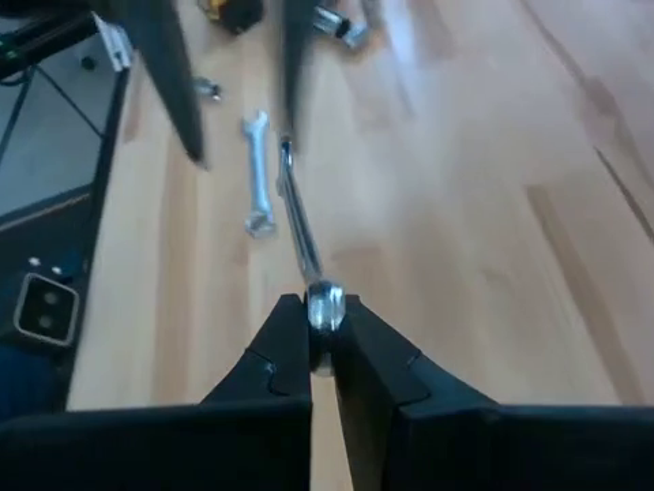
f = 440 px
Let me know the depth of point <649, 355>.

I'd say 8.2 inches.

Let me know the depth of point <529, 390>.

I'd say 8.4 inches.

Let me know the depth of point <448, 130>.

I'd say 11.9 inches.

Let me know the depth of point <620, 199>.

I'd say 9.6 inches.

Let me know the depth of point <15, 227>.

I'd say 69.8 inches.

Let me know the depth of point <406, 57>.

I'd say 13.7 inches.

